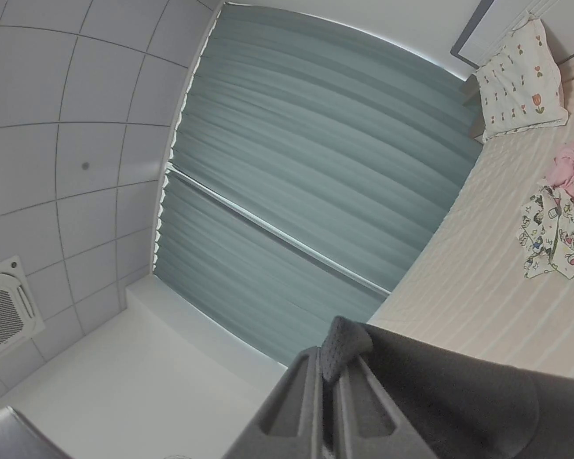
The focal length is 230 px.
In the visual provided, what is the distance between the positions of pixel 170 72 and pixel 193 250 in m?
1.844

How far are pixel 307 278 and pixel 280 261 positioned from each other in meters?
0.298

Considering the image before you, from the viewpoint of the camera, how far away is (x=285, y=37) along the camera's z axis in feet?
5.133

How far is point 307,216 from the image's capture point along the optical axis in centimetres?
192.3

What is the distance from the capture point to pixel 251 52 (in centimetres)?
170.7

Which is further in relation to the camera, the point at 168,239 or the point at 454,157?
the point at 168,239

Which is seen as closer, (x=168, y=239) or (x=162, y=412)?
(x=162, y=412)

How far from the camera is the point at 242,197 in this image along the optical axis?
2.115 m

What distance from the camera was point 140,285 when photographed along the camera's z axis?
2.778 meters

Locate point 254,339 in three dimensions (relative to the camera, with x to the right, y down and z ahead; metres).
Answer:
(-0.417, 1.313, 2.602)

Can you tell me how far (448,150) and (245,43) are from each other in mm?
1940

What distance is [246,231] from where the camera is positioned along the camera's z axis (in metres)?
2.205

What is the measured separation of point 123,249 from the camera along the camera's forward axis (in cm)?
238.1

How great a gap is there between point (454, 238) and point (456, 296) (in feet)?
1.242

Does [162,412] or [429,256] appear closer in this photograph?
[429,256]

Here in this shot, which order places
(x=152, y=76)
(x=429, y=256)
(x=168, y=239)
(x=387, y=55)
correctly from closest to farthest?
(x=429, y=256) < (x=387, y=55) < (x=152, y=76) < (x=168, y=239)

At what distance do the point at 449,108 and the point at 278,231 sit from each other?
172.9 cm

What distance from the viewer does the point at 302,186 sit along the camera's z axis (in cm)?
186.6

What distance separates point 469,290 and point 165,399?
9.591 feet

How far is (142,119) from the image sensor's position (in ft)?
6.023

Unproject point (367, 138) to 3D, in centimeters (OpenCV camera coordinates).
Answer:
(58.6, -68.9, 157.0)

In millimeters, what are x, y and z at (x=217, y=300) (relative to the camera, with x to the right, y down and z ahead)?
(-834, 830, 2636)

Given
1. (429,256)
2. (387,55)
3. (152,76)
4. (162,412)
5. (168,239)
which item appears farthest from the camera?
(168,239)
